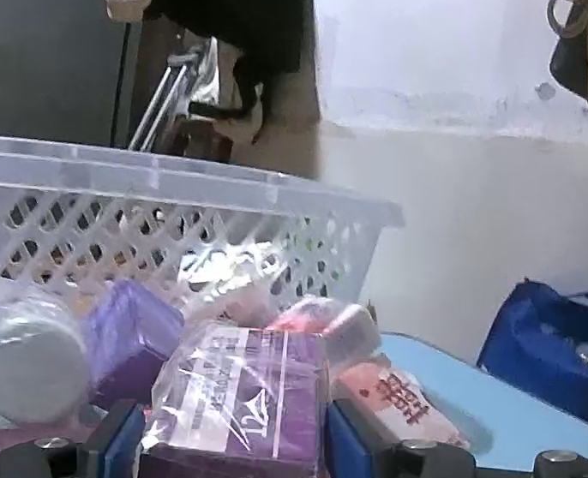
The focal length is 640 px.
Depth estimate for the white lattice basket at (149, 212), please. Tell me briefly.

Roughly 0.30 m.

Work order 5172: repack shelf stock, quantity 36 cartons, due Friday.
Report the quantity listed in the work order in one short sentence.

The work order lists 36 cartons.

Say which is nearer to the lens: the spot at (32, 363) or the blue bag at (574, 355). Answer in a sentence.

The spot at (32, 363) sits closer.

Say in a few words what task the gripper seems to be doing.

picking up a packaged item

Tell me the distance between the white lattice basket at (149, 212) and the spot at (32, 363). Tell me briefly.

About 0.11 m, straight-line.

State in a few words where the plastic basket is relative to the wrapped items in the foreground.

behind the wrapped items

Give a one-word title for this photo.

Sorting

Next: point (414, 214) or point (159, 59), which is closer to the camera? Answer in a sentence.

Pretty sure it's point (414, 214).

